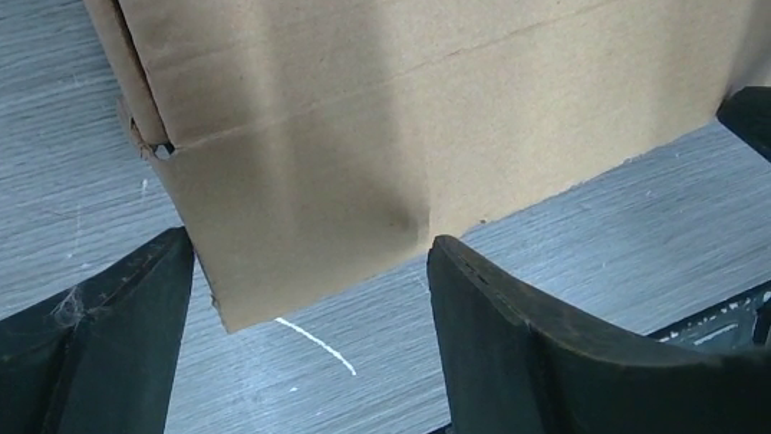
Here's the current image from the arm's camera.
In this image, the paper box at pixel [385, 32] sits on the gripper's right.
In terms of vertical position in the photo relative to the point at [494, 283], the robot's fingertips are further up.
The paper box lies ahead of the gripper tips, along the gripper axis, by 0.9 inches.
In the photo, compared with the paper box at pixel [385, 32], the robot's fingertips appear lower.
